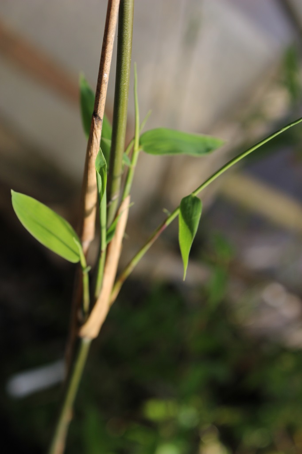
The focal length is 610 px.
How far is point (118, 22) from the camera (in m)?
0.284
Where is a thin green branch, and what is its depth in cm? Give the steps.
Location: (101, 245)
Edge pixels: (96, 298), (105, 191)
Apparent span = √((105 − 96)² + (298 − 191)²) = 107 px
Real span ≈ 6.2 cm
Distance from the camera = focal length × real span / apparent span = 610 × 6.2 / 107 = 35.3 cm
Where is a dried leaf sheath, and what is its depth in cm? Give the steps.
Location: (108, 277)
Edge pixels: (90, 337), (128, 195)
Apparent span = √((128 − 90)² + (337 − 195)²) = 147 px
Real span ≈ 9.0 cm
Distance from the camera = focal length × real span / apparent span = 610 × 9.0 / 147 = 37.3 cm
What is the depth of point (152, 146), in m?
0.369
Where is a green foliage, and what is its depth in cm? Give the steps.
Location: (188, 226)
Edge pixels: (183, 279), (191, 195)
Apparent span = √((191 − 183)² + (279 − 195)²) = 84 px
Real span ≈ 4.5 cm
Distance from the camera = focal length × real span / apparent span = 610 × 4.5 / 84 = 32.7 cm
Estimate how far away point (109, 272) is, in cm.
36.7
